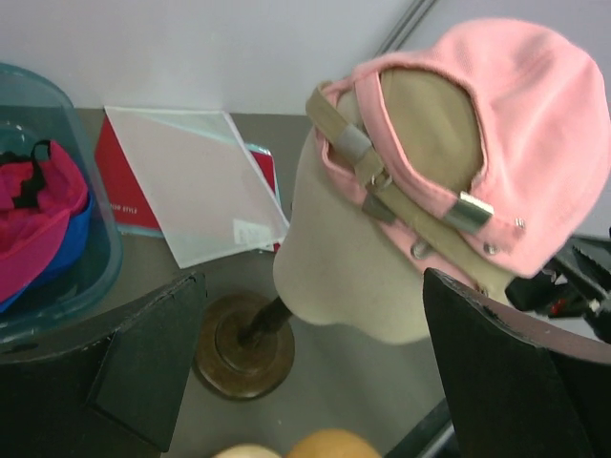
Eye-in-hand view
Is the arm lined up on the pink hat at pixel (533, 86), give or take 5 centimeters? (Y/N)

N

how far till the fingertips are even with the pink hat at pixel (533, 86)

The pink hat at pixel (533, 86) is 11.1 centimeters ahead.

